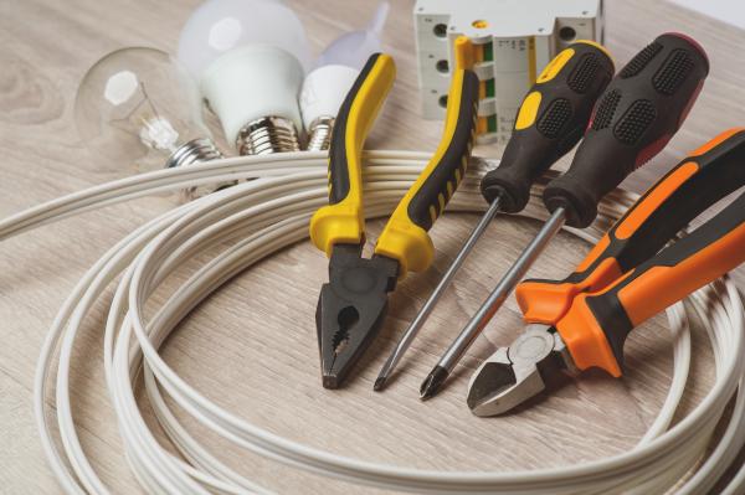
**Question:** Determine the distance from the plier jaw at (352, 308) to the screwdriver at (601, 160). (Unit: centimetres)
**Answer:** about 11.2 centimetres

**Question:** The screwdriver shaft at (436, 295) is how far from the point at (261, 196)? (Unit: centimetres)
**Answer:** about 10.3 centimetres

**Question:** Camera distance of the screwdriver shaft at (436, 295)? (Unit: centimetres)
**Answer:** about 67.8 centimetres

